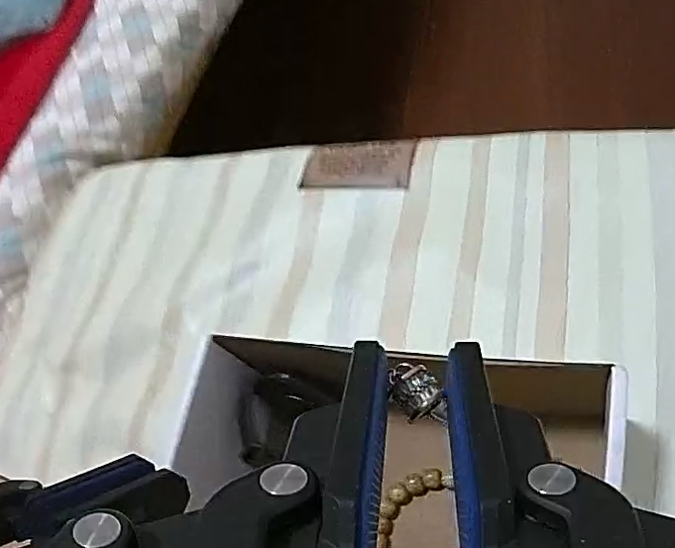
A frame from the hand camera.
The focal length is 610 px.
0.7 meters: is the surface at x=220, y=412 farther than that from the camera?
no
